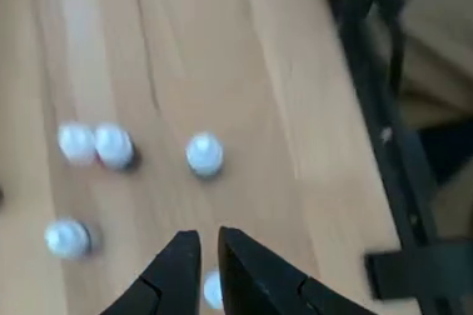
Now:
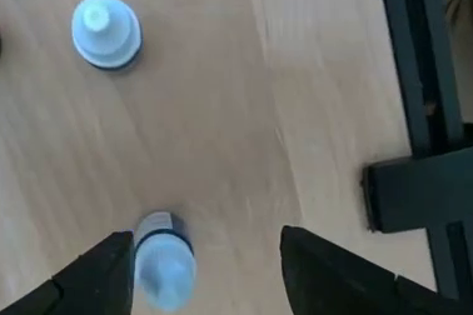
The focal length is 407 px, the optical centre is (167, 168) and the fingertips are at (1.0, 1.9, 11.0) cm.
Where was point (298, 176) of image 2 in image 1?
[319, 258]
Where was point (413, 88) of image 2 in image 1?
[399, 207]
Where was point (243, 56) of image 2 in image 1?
[283, 179]
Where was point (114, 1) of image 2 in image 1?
[211, 138]
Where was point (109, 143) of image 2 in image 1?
[196, 222]
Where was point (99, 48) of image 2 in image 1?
[201, 162]
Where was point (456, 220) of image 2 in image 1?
[441, 296]
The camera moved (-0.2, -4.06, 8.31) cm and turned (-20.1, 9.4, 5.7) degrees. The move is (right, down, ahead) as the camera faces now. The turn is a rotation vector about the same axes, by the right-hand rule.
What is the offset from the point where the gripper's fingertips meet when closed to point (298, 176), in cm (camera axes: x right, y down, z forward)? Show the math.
In image 1: (319, 258)
Lens distortion: small
With the camera's turn undone = (319, 258) rotated by (20.1, -9.4, -5.7) degrees = (246, 101)
Parallax in y = 101 - 176 = -75 px
Pixels from centre = 101 - 168 = -67 px
Depth = (focal length * move down - pixels from centre * move ahead) / parallax = (407 * (-4.06) - (-67) * 8.31) / (-75) = (-1652.42 - (-556.77)) / (-75) = -1095.65 / (-75) = 14.6 cm
Right of the camera = (x - centre x) * depth / focal length = (298 - 167) * 14.6 / 407 = 4.7 cm
Down from the camera = (y - centre y) * depth / focal length = (176 - 168) * 14.6 / 407 = 0.3 cm
Offset = (right, down, depth) - fingertips = (4.7, 0.3, 14.6) - (1.0, 1.9, 11.0) = (3.7, -1.6, 3.6) cm
Would the fingertips close on that exact spot? no
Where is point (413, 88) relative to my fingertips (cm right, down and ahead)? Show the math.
In image 1: (399, 207)
Lens distortion: small
With the camera's turn undone = (399, 207) rotated by (20.1, -9.4, -5.7) degrees = (319, 45)
Parallax in x = 319 - 413 = -94 px
Pixels from centre = 319 - 167 = 152 px
Depth = (focal length * move right - pixels from centre * move ahead) / parallax = (407 * (-0.2) - 152 * 8.31) / (-94) = (-81.4 - 1263.12) / (-94) = -1344.52 / (-94) = 14.3 cm
Right of the camera: about 8.8 cm
Down from the camera: about -2.9 cm
Offset = (right, down, depth) - fingertips = (8.8, -2.9, 14.3) - (1.0, 1.9, 11.0) = (7.8, -4.8, 3.3) cm
Would the fingertips close on that exact spot? no
